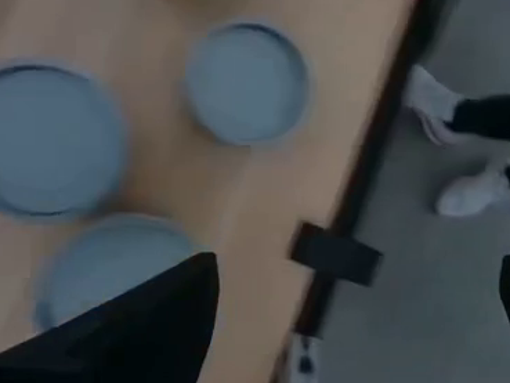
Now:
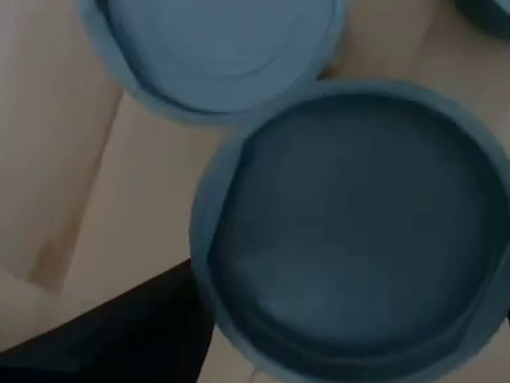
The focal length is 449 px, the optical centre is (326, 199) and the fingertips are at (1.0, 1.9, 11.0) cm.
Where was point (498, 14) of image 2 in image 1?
[215, 137]
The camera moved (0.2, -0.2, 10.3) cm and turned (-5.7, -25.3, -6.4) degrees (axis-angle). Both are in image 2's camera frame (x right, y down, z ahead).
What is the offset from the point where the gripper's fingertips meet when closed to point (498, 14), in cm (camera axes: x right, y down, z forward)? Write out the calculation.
In image 1: (215, 137)
Lens distortion: small
With the camera's turn undone = (215, 137) rotated by (5.7, 25.3, 6.4) degrees = (427, 90)
Disparity in y = 90 - 14 = 76 px
Pixels from centre = 90 - 199 = -109 px
Depth = (focal length * move down - pixels from centre * move ahead) / disparity = (449 * (-0.2) - (-109) * 10.3) / 76 = (-89.8 - (-1122.7)) / 76 = 1032.9 / 76 = 13.6 cm
Right of the camera = (x - centre x) * depth / focal length = (498 - 326) * 13.6 / 449 = 5.2 cm
Down from the camera = (y - centre y) * depth / focal length = (14 - 199) * 13.6 / 449 = -5.6 cm
Offset = (right, down, depth) - fingertips = (5.2, -5.6, 13.6) - (1.0, 1.9, 11.0) = (4.2, -7.5, 2.6) cm
Would closing now pinch that exact spot? no
